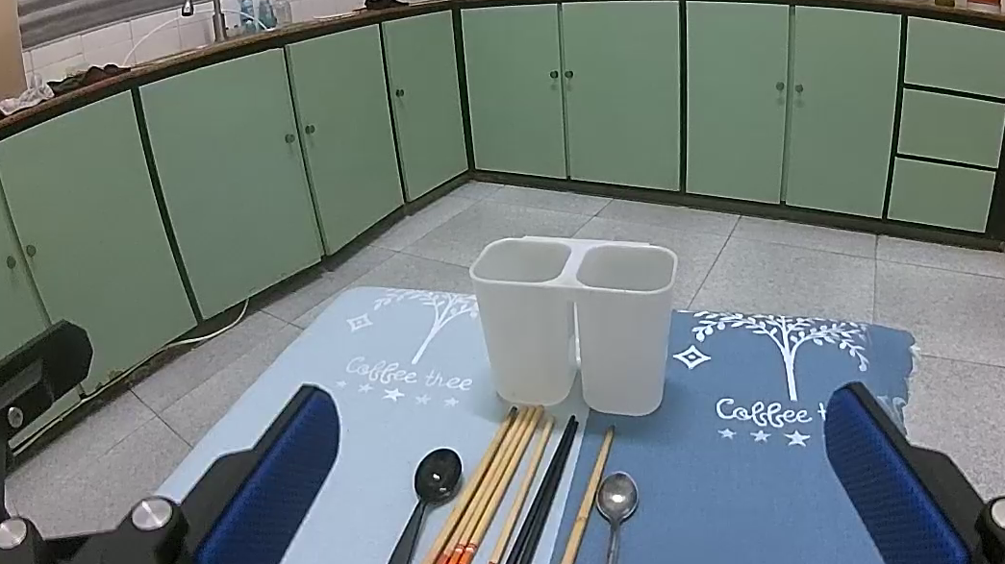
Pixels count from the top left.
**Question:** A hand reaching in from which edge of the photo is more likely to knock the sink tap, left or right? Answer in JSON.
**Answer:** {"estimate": "left"}

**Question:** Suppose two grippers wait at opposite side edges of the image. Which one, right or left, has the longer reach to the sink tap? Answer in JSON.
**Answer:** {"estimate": "right"}

